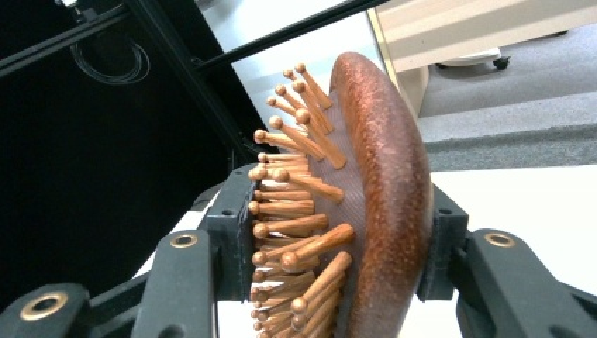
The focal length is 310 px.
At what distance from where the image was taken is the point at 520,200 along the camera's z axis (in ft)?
0.945

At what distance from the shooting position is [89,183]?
44.18 inches

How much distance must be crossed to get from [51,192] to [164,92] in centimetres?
57.6

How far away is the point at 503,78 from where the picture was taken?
145.8 centimetres

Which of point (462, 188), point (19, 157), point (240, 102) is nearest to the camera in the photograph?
point (462, 188)

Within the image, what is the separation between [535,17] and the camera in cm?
98.1

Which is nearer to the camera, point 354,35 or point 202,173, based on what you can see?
point 354,35

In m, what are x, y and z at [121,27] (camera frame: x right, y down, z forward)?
(-0.698, -0.567, 1.207)

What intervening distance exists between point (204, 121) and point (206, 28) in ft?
1.488

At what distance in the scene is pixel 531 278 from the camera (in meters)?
0.060

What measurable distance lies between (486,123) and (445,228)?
1442mm

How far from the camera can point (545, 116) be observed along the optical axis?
1.168m

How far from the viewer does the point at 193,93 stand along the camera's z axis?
1341 mm

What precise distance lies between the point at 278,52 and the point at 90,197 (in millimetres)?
974

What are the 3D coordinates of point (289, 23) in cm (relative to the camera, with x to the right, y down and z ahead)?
(-3.2, -61.0, 126.8)

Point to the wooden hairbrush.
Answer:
[373,211]

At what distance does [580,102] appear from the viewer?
3.758ft

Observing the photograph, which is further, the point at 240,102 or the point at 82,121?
the point at 240,102
